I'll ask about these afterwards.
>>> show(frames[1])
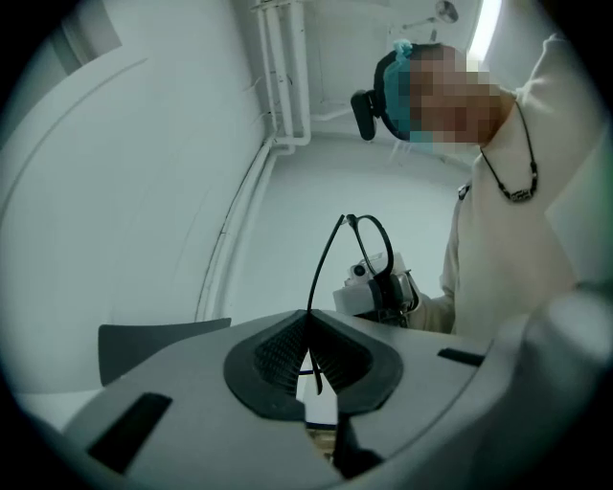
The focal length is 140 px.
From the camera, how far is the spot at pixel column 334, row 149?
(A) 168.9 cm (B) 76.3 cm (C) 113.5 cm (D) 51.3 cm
A
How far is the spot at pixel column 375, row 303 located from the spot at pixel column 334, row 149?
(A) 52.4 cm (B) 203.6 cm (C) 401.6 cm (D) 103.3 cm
B
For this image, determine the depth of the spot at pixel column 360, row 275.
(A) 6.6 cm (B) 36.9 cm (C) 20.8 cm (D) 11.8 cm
C
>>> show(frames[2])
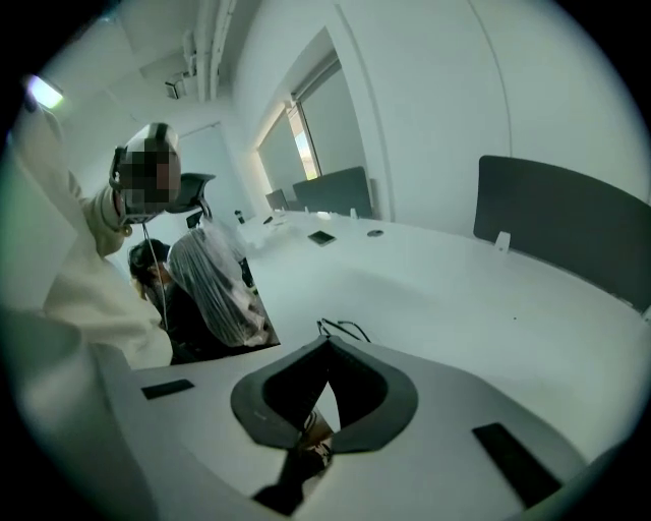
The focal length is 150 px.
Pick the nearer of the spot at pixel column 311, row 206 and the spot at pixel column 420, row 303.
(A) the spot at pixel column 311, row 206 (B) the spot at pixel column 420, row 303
B
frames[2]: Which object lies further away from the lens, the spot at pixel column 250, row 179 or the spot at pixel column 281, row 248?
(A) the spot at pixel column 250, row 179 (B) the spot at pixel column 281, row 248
A
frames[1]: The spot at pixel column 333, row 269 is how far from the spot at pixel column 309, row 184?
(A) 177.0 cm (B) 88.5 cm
B
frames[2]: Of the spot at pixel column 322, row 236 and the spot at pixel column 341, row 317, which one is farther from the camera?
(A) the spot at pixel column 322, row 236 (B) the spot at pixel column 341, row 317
A
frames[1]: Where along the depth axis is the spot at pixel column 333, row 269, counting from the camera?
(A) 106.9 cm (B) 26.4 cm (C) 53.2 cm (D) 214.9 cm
A
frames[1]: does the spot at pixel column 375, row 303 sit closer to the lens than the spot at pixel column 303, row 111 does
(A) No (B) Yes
B
